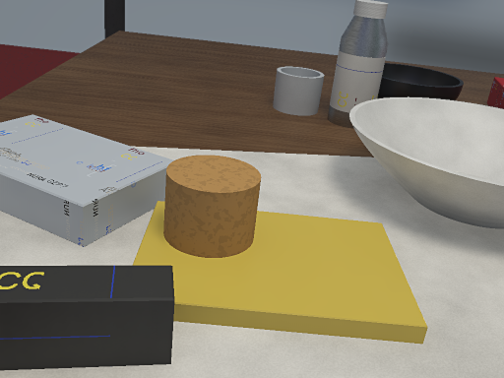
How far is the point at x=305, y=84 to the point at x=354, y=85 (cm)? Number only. 5.1
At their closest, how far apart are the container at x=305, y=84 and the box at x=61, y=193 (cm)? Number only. 23.5
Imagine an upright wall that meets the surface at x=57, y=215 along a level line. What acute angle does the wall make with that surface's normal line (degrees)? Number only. 90
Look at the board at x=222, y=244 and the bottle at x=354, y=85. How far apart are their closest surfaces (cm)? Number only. 22.4
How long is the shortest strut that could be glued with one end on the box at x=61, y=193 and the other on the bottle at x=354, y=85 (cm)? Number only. 24.1
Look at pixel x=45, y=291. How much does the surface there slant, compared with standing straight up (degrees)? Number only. 90
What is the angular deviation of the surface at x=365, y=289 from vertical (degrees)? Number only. 90
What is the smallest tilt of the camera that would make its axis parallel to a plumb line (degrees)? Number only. 66
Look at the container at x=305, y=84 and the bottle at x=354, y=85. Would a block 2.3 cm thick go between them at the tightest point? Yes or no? no
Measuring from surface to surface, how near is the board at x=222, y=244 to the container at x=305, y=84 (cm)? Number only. 24.8
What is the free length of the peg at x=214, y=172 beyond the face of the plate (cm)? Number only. 3.6
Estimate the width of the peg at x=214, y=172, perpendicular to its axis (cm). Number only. 4.8
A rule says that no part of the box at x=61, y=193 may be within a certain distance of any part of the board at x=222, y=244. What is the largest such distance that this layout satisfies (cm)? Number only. 0.6
